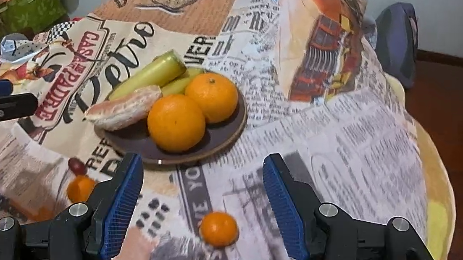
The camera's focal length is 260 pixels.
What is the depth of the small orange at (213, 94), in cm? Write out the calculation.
True size ≈ 6.5 cm
Edge pixels: (198, 75), (231, 115)
Apparent size = √((231 - 198)² + (115 - 75)²) = 52 px
Distance from the camera = focal length · true size / apparent size = 260 · 6.5 / 52 = 32.5 cm
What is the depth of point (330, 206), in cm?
7.5
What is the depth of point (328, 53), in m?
0.414
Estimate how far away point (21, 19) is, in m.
1.209
